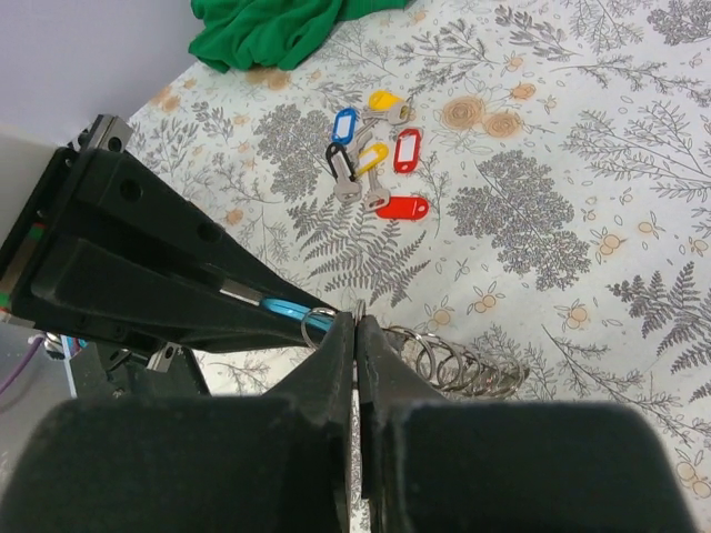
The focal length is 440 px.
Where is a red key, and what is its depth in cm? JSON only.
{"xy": [411, 208], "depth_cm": 37.7}
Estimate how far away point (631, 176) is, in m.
0.322
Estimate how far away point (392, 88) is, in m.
0.446
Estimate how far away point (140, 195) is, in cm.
14.9
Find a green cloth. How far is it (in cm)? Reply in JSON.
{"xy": [246, 33], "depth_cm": 50.8}
